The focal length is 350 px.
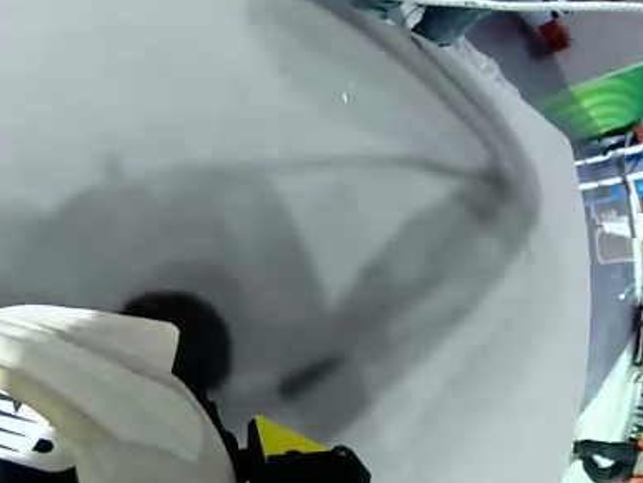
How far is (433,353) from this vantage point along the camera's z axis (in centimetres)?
27.3

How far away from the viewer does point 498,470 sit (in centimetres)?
32.9

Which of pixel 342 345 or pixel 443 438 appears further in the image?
pixel 443 438

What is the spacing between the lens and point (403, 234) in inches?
10.63

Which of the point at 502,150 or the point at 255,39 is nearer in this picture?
the point at 255,39

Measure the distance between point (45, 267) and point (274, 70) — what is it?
200mm

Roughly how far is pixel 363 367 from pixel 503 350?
0.657 ft

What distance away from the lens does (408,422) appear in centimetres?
25.3

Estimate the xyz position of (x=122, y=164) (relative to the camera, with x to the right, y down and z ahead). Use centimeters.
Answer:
(-10.9, -4.8, 17.4)

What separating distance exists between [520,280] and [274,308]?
0.309 meters

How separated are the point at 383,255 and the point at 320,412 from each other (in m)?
0.118

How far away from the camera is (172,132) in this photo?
19.1 cm

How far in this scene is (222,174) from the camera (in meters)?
0.203

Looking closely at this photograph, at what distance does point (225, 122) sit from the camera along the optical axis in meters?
0.210

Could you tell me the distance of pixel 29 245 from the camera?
0.140 meters

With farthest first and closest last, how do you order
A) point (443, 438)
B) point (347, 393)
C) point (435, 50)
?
point (435, 50) → point (443, 438) → point (347, 393)

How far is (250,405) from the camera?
19.0 centimetres

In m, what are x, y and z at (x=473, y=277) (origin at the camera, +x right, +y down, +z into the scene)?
(0.147, 0.029, 0.314)

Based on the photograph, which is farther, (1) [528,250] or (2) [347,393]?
(1) [528,250]

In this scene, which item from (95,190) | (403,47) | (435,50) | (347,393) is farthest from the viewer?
(435,50)

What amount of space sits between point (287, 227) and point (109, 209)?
107 millimetres

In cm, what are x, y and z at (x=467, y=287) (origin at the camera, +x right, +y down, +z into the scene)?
(13.7, 3.7, 30.6)

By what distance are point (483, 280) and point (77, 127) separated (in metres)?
0.355
